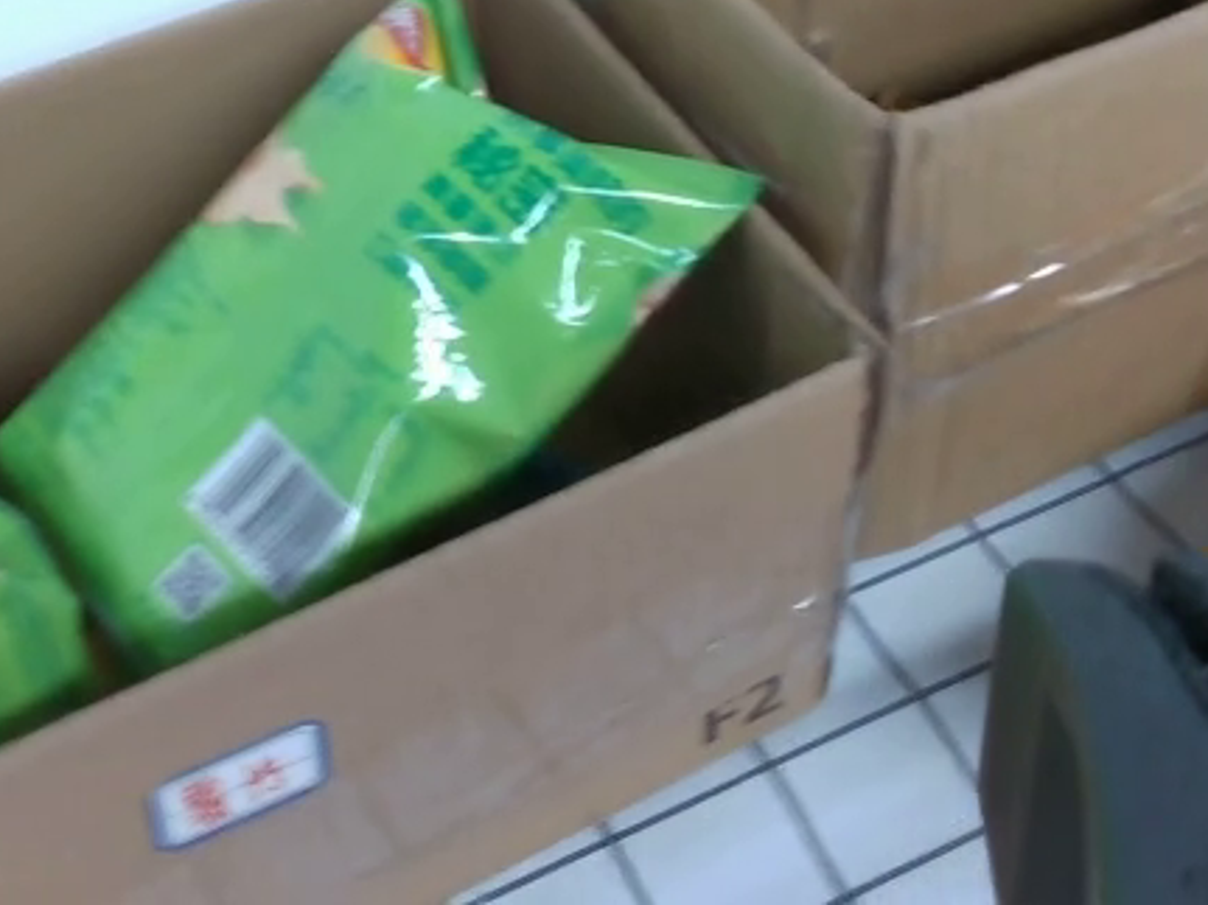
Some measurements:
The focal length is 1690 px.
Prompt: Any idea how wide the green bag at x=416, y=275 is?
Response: 10.6cm

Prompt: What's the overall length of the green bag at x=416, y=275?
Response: 16.3cm

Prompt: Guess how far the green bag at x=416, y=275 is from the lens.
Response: 41.3cm

